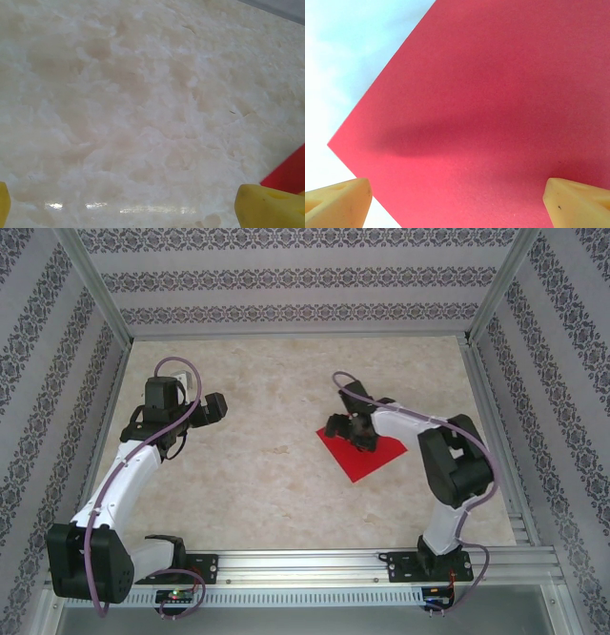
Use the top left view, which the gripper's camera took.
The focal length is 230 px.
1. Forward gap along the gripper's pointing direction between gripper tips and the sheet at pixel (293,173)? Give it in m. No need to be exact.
0.17 meters
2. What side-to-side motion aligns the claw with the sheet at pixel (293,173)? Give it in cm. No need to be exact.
23 centimeters to the right
